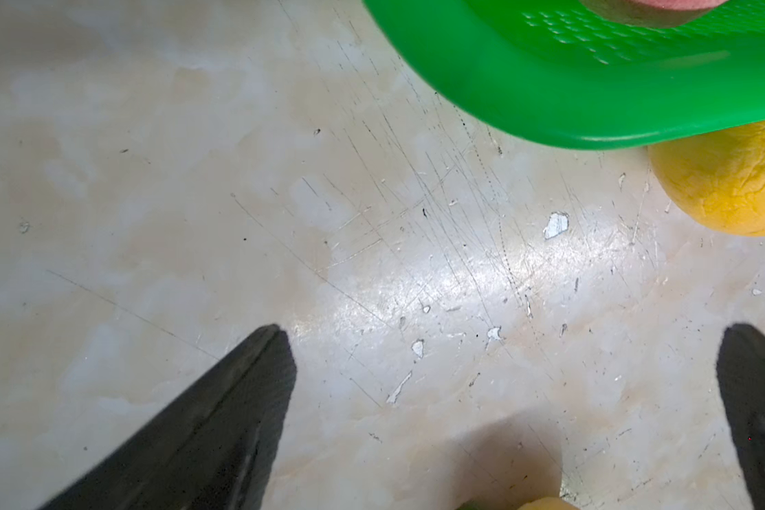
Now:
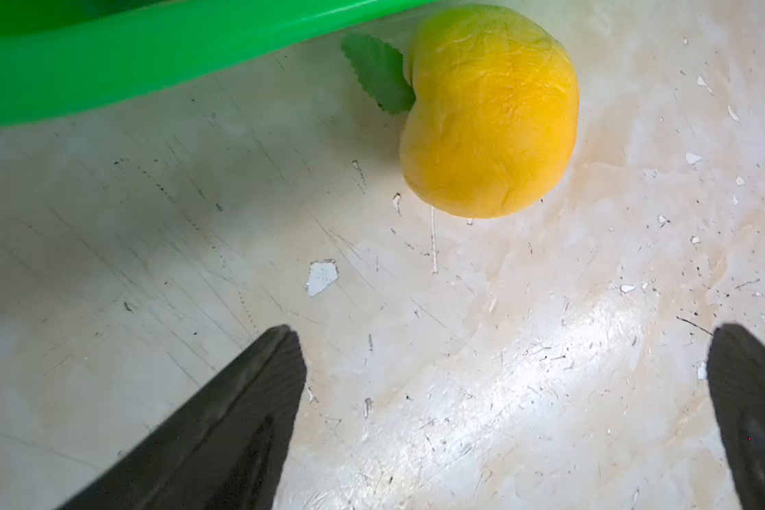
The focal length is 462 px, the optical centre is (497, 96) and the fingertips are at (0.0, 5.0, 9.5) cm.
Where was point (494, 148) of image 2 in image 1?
out of view
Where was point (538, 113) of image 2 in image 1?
out of view
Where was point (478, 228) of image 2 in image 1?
[672, 217]
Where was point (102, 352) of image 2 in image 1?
[401, 242]
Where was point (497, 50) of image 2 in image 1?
out of view
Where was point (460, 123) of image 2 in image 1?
out of view
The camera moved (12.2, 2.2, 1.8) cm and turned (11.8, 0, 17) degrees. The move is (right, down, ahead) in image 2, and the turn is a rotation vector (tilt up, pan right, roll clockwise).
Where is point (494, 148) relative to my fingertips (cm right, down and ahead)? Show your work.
In image 1: out of view, so can't triangulate
Depth ≈ 15.1 cm
Right of the camera = (x - centre x) * depth / focal length = (494 - 497) * 15.1 / 462 = -0.1 cm
Down from the camera = (y - centre y) * depth / focal length = (148 - 96) * 15.1 / 462 = 1.7 cm
From the fingertips = (right, down, depth) - fingertips = (-0.1, 1.7, 15.1) - (0.0, 5.0, 9.5) = (-0.1, -3.3, 5.6) cm
Between the fingers? no
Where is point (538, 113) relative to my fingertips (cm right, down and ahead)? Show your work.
In image 1: out of view, so can't triangulate
Depth ≈ 15.5 cm
Right of the camera = (x - centre x) * depth / focal length = (538 - 497) * 15.5 / 462 = 1.4 cm
Down from the camera = (y - centre y) * depth / focal length = (113 - 96) * 15.5 / 462 = 0.6 cm
From the fingertips = (right, down, depth) - fingertips = (1.4, 0.6, 15.5) - (0.0, 5.0, 9.5) = (1.4, -4.4, 6.0) cm
Between the fingers? no
